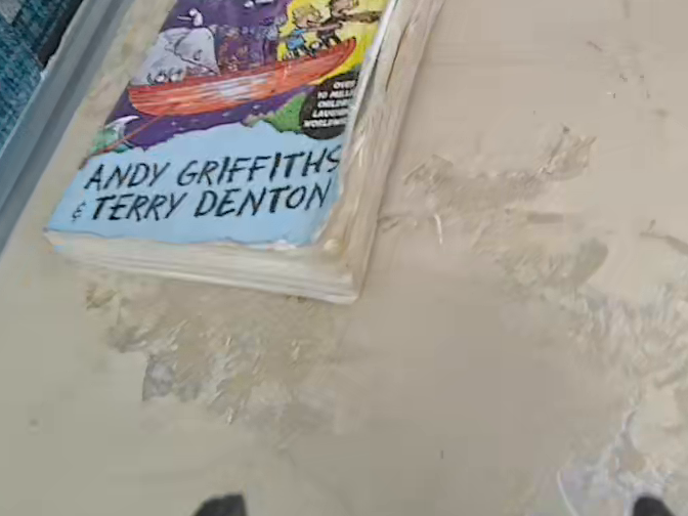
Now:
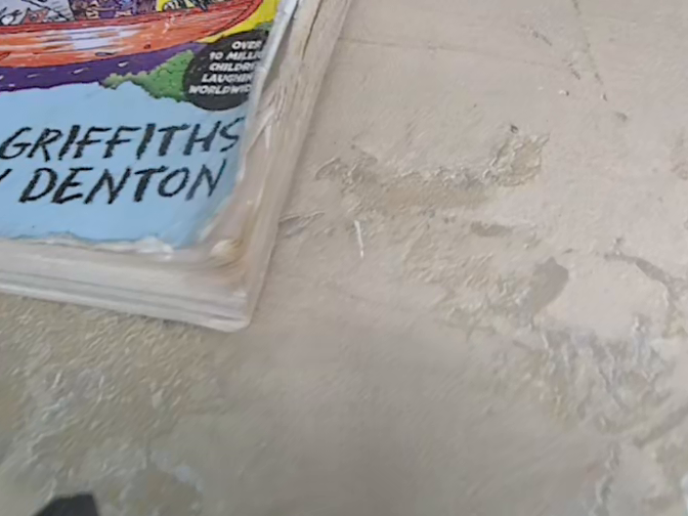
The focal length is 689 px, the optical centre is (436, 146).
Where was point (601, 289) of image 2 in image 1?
[635, 262]
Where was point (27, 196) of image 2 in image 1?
[199, 212]
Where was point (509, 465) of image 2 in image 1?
[553, 401]
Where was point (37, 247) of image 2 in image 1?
[208, 248]
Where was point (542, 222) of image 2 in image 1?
[587, 209]
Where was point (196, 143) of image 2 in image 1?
[310, 166]
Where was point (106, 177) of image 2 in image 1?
[250, 195]
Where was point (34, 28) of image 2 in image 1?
[193, 82]
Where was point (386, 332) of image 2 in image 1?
[460, 301]
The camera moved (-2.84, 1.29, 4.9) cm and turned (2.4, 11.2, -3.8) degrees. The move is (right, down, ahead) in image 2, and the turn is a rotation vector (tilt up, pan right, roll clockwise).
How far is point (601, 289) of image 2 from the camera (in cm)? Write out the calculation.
Match in image 1: (635, 262)
Lens distortion: small, but non-square pixels can throw off triangulation
Depth by eye ≈ 19.6 cm
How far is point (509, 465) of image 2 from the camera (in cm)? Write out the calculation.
Match in image 1: (553, 401)
Lens distortion: small, but non-square pixels can throw off triangulation
Depth by eye ≈ 16.6 cm
